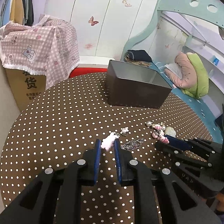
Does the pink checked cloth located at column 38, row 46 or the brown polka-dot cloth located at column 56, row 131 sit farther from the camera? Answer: The pink checked cloth
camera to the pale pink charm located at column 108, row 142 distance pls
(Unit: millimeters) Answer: About 126 mm
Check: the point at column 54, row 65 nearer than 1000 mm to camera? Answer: Yes
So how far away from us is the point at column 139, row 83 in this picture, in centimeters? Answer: About 19.4 cm
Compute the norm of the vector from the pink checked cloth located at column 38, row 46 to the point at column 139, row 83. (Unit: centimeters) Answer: About 61.1 cm
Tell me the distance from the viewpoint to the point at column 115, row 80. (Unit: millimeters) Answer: About 186 mm
